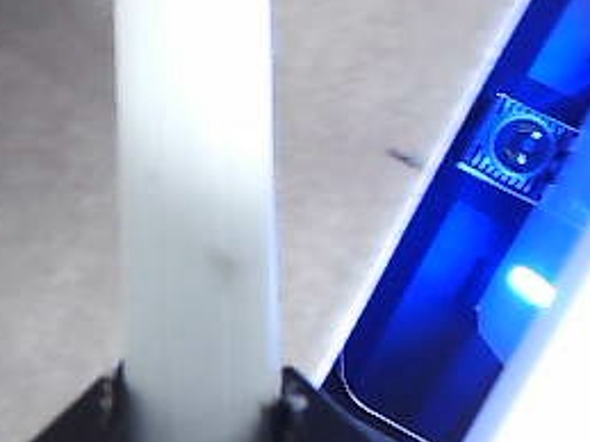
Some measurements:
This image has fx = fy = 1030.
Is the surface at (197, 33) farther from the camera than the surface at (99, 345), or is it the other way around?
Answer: surface at (99, 345)
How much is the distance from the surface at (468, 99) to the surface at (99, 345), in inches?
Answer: 4.6
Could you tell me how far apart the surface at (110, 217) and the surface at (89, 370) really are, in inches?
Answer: 1.6
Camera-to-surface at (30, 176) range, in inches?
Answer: 10.5
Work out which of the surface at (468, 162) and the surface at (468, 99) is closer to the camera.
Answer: surface at (468, 99)
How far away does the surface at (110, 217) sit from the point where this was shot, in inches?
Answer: 10.6
